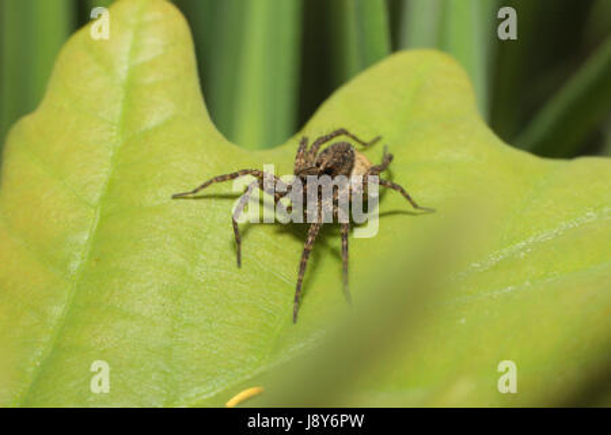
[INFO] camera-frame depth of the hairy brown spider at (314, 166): 7 cm
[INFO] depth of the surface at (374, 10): 7 cm
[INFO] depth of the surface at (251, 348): 5 cm
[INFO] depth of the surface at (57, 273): 6 cm
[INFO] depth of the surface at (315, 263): 6 cm
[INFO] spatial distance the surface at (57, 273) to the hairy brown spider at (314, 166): 2 cm
